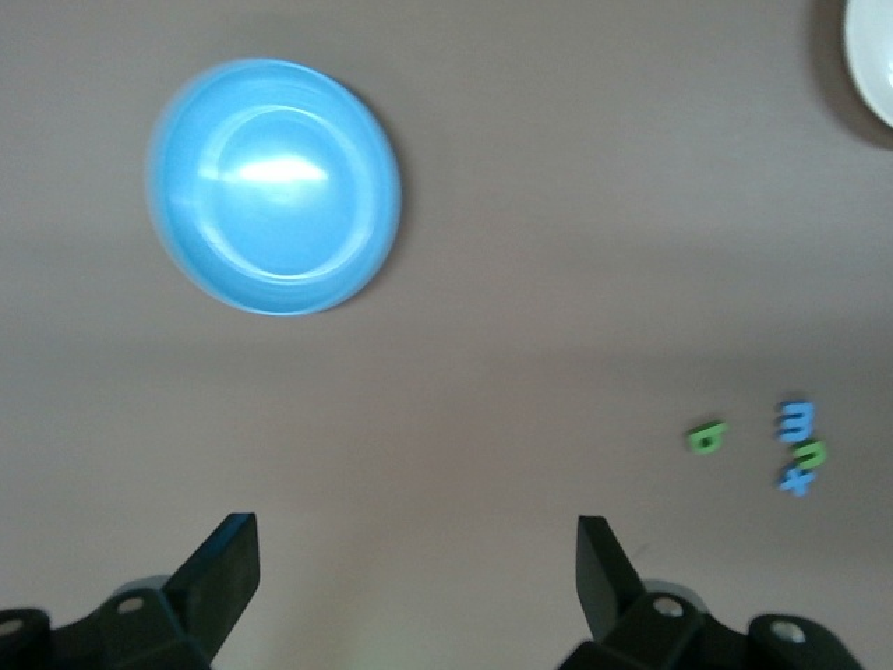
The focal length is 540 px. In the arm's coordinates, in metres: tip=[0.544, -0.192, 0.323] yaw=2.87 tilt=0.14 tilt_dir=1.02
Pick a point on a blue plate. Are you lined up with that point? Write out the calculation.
Blue plate: pixel (274, 177)
Where the gripper would land: (453, 331)
Error right in the picture ≈ -0.145 m
Error up in the picture ≈ 0.133 m
Picture right, in the arm's axes = (cos(yaw), sin(yaw)) = (cos(2.87), sin(2.87)) = (-0.963, 0.268)
Picture up, in the arm's axes = (-sin(yaw), cos(yaw)) = (-0.268, -0.963)
Move = error right * picture right + error up * picture up = -0.145 * (-0.963, 0.268) + 0.133 * (-0.268, -0.963) = (0.104, -0.167) m
New position = tip + move = (0.544, -0.192) + (0.104, -0.167) = (0.648, -0.359) m
Length of the move = sqrt(0.104^2 + (-0.167)^2) = 0.197 m
Lined up (within 0.02 m)? 0.197 >= 0.02, so no
